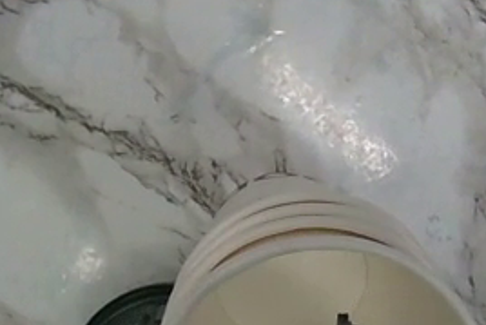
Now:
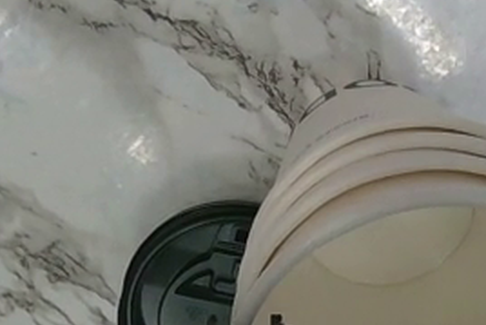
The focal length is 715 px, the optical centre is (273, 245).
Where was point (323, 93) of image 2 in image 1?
[238, 185]
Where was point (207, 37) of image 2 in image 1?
[137, 144]
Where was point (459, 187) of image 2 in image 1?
[322, 240]
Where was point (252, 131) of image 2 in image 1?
[180, 222]
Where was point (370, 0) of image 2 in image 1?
[273, 108]
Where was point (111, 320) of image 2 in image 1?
out of view
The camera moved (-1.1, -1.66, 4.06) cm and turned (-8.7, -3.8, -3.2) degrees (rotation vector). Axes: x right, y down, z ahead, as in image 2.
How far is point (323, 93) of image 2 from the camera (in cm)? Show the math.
Match in image 1: (238, 185)
Lens distortion: small
Corrected for the turn = (238, 185) rotated by (8.7, 3.8, 3.2) degrees = (292, 73)
Parallax in x = 292 - 323 = -31 px
Pixels from centre = 292 - 273 = 19 px
Depth = (focal length * move right - pixels from centre * move ahead) / parallax = (715 * (-1.1) - 19 * 4.06) / (-31) = (-786.5 - 77.14) / (-31) = -863.64 / (-31) = 27.9 cm
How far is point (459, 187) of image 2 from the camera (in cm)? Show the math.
Match in image 1: (322, 240)
Lens distortion: small
Corrected for the turn = (322, 240) rotated by (8.7, 3.8, 3.2) degrees = (374, 134)
Parallax in x = 374 - 459 = -85 px
Pixels from centre = 374 - 273 = 101 px
Depth = (focal length * move right - pixels from centre * move ahead) / parallax = (715 * (-1.1) - 101 * 4.06) / (-85) = (-786.5 - 410.06) / (-85) = -1196.56 / (-85) = 14.1 cm
